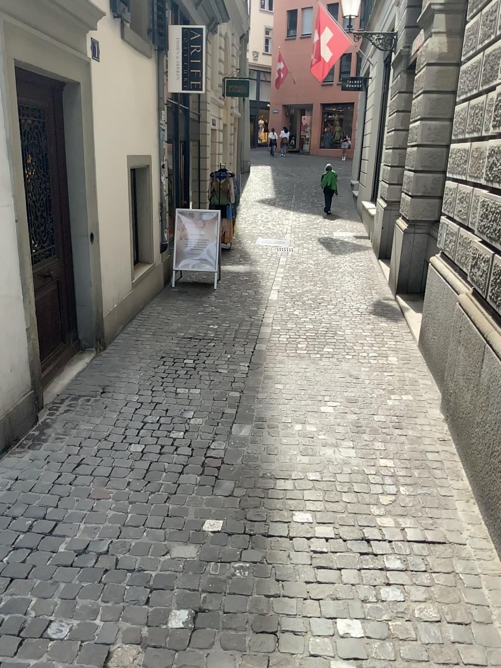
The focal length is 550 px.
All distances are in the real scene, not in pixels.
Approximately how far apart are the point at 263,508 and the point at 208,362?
221cm

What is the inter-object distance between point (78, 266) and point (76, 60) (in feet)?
5.19

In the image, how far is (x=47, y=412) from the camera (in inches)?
149

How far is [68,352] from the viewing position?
4.75 meters

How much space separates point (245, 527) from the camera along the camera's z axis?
2701mm

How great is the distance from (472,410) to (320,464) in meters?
0.96

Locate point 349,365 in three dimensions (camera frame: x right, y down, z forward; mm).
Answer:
(881, 340, 4879)

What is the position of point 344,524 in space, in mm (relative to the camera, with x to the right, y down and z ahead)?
(468, 975, 2734)

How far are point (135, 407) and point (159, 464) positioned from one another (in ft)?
2.70

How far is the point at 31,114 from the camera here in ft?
11.4

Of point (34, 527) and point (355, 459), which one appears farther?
point (355, 459)

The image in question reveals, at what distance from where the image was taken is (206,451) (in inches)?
135

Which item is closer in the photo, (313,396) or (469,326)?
(469,326)

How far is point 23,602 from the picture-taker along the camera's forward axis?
2.14m

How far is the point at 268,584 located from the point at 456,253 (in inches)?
113

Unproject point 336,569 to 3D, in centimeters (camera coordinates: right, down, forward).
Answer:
(38, 105, 241)

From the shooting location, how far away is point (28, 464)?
3.15 m

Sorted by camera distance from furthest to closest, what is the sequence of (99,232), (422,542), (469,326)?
1. (99,232)
2. (469,326)
3. (422,542)

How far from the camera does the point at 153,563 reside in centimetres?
241

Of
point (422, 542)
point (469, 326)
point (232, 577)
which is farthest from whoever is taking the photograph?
point (469, 326)

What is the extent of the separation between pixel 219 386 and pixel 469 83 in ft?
9.76

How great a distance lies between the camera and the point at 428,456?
11.2 ft

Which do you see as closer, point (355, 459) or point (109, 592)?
point (109, 592)
